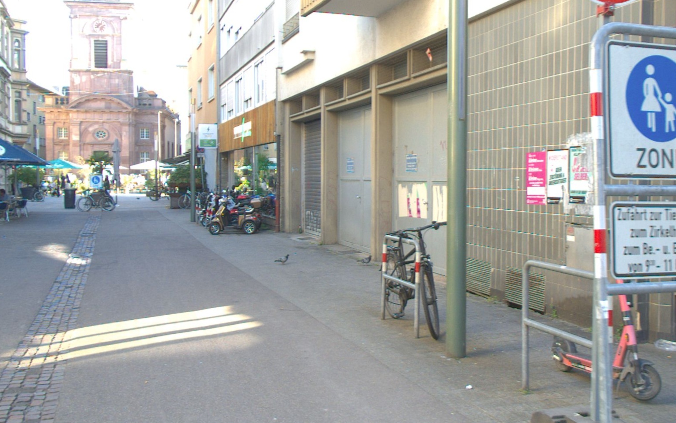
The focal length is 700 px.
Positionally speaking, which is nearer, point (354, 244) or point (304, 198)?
point (354, 244)

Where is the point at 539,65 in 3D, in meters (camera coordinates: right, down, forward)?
(2.39, -1.65, 8.22)

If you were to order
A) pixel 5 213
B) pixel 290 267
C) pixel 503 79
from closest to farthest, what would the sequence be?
pixel 503 79 < pixel 290 267 < pixel 5 213

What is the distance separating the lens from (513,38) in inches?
347

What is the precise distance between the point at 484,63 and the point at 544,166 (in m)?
1.99

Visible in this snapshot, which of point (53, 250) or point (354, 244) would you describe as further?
point (53, 250)

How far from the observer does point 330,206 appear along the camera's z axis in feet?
56.0

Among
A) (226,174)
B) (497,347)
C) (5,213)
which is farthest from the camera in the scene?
(226,174)

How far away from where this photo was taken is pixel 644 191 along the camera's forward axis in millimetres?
6626

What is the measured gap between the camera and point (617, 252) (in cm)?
296

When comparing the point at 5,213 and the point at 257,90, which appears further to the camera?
the point at 5,213

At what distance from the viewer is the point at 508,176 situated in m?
8.94

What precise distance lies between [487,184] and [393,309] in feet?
7.68

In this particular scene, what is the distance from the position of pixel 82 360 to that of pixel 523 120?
18.2ft

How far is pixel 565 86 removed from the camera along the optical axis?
7766 millimetres

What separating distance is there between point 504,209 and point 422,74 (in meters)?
3.36

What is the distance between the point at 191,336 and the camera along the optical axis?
7382 mm

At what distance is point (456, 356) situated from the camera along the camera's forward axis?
629 centimetres

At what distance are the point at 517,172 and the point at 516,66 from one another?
1287 millimetres

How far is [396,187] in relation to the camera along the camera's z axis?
13652mm

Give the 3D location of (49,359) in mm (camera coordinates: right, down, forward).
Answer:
(-2634, 1288, 6551)

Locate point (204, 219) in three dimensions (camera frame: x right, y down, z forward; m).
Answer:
(-4.53, 0.27, 24.04)

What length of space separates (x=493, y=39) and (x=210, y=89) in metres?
28.2
